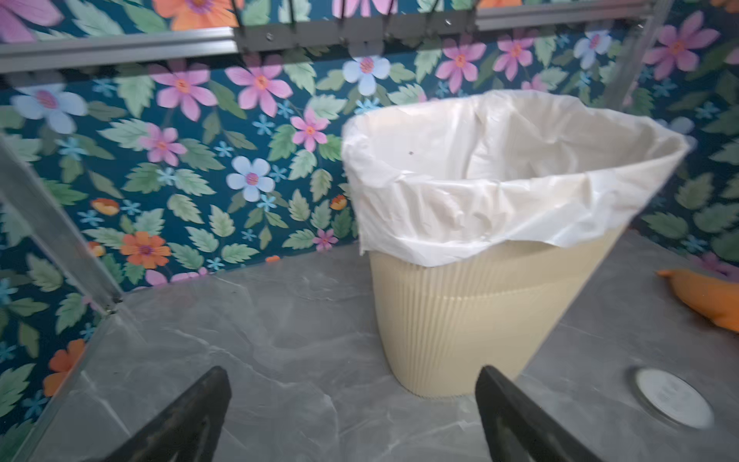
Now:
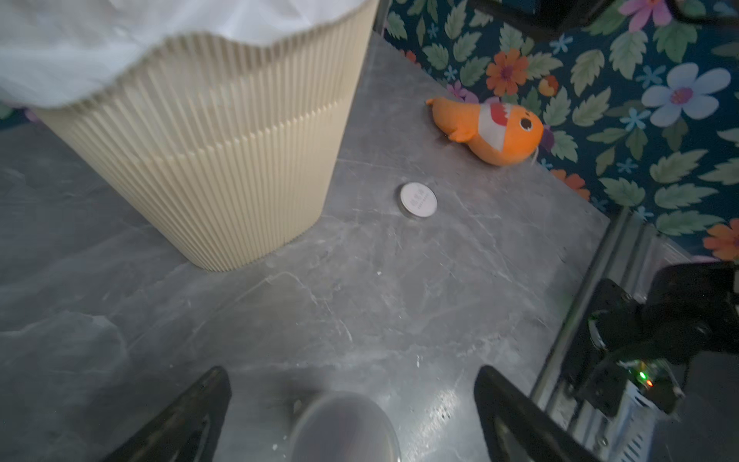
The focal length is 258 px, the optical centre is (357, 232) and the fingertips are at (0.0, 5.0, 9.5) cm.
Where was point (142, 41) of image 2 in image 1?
[493, 241]
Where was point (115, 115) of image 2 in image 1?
[444, 272]
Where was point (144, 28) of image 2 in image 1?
[496, 235]
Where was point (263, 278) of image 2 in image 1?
[456, 420]
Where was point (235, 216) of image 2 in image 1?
[460, 350]
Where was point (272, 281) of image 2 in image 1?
[465, 428]
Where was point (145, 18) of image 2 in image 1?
[499, 231]
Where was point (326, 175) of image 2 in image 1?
[542, 333]
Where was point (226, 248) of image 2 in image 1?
[433, 376]
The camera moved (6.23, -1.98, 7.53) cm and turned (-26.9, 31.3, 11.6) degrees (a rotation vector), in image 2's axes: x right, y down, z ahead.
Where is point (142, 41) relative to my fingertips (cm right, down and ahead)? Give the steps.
In image 1: (493, 241)
Lens distortion: small
With the camera's turn undone = (493, 241) rotated by (26.9, -31.3, -11.6) degrees = (332, 103)
Disparity in x = 332 - 142 = 190 px
Pixels from centre = 332 - 357 = -25 px
Depth = (focal length * move right - pixels from centre * move ahead) / disparity = (258 * 6.23 - (-25) * 7.53) / 190 = (1607.34 - (-188.25)) / 190 = 1795.59 / 190 = 9.5 cm
Right of the camera ≈ -7.9 cm
Down from the camera ≈ -6.6 cm
From the fingertips = (right, down, depth) - fingertips = (-7.9, -6.6, 9.5) - (0.0, 5.0, 9.5) = (-7.9, -11.6, 0.0) cm
Is that point where the fingertips would close? no
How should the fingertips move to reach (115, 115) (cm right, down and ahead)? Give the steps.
In image 1: (444, 272)
Lens distortion: small
With the camera's turn undone = (444, 272) rotated by (26.9, -31.3, -11.6) degrees = (291, 142)
Disparity in x = 291 - 115 = 176 px
Pixels from centre = 291 - 357 = -66 px
Depth = (focal length * move right - pixels from centre * move ahead) / disparity = (258 * 6.23 - (-66) * 7.53) / 176 = (1607.34 - (-496.98)) / 176 = 2104.32 / 176 = 12.0 cm
Right of the camera ≈ -11.2 cm
Down from the camera ≈ -5.1 cm
From the fingertips = (right, down, depth) - fingertips = (-11.2, -5.1, 12.0) - (0.0, 5.0, 9.5) = (-11.2, -10.1, 2.5) cm
Is that point where the fingertips would close? no
